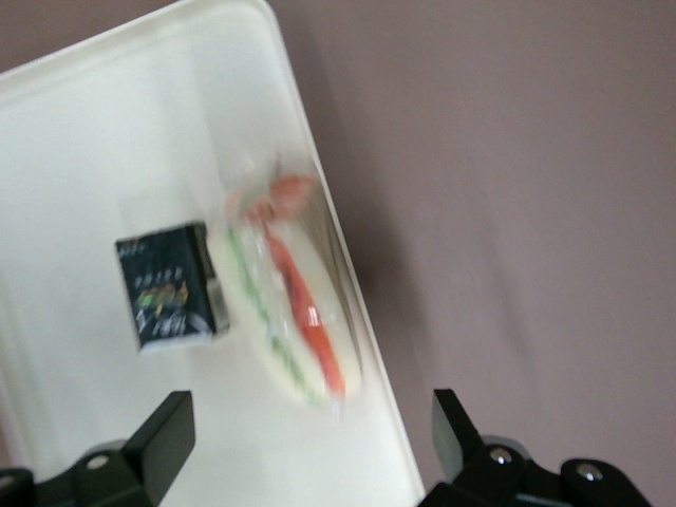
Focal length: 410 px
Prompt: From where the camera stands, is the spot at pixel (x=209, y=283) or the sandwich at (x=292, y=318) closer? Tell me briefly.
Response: the sandwich at (x=292, y=318)

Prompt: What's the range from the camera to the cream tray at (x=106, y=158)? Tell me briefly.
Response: About 0.283 m.

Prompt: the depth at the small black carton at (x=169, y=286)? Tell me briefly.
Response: Maybe 0.250 m.

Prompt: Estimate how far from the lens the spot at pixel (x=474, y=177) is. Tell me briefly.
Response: It's about 0.257 m away.

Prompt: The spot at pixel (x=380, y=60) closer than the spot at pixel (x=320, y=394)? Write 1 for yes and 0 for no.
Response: 0

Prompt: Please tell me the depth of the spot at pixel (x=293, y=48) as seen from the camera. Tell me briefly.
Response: Roughly 0.267 m from the viewpoint.

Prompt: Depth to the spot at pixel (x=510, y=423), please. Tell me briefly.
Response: Its depth is about 0.260 m.

